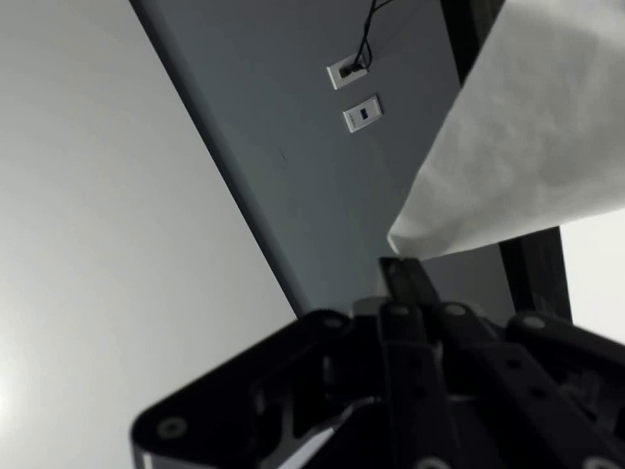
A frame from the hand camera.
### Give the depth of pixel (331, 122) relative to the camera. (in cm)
That's 142.6 cm.

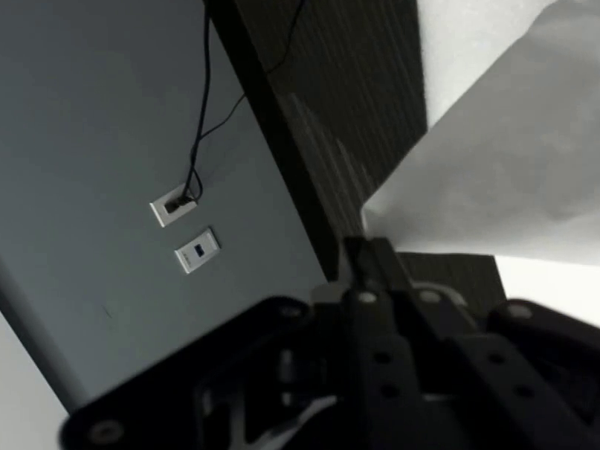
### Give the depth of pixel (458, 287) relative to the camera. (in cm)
That's 145.6 cm.

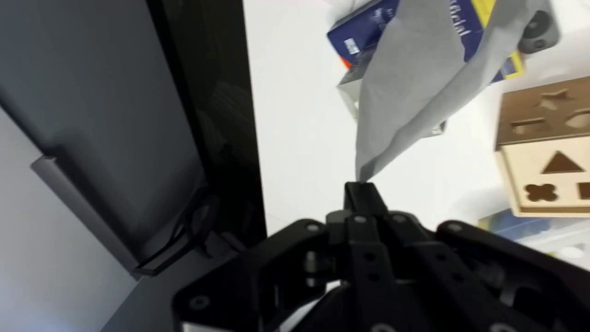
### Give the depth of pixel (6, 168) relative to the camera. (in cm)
That's 129.0 cm.

